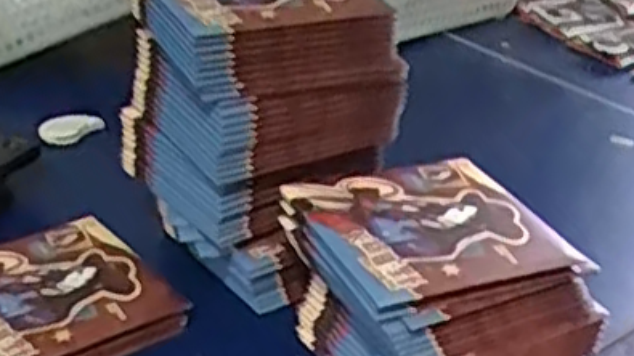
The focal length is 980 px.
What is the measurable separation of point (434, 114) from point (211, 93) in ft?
1.818

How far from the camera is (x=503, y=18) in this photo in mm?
1127

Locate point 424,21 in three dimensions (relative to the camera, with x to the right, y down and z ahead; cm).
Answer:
(11.4, -16.6, 103.6)

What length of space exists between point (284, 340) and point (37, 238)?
178mm

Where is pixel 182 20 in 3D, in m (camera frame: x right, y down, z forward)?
(-0.071, -0.083, 0.520)

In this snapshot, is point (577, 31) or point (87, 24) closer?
point (87, 24)

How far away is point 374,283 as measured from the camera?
0.457 metres

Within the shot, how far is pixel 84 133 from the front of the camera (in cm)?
83.6

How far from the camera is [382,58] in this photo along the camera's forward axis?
554 millimetres

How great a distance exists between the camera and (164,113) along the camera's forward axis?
58.7 cm

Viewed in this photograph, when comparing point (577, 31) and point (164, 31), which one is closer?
point (164, 31)

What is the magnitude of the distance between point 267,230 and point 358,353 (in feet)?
0.319

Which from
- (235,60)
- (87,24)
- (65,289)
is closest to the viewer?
(235,60)

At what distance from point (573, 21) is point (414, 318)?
2.344 feet

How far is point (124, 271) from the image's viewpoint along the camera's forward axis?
598mm

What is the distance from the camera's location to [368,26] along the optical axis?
542 mm

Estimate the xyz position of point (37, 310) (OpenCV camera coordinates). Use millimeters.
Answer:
(-156, 74, 555)

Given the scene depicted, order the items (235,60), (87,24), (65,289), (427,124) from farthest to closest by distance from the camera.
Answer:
1. (427,124)
2. (87,24)
3. (65,289)
4. (235,60)

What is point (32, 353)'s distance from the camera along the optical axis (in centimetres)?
52.9

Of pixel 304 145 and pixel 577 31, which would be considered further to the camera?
pixel 577 31

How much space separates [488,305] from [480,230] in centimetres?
4.3

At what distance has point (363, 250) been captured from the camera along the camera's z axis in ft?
1.563
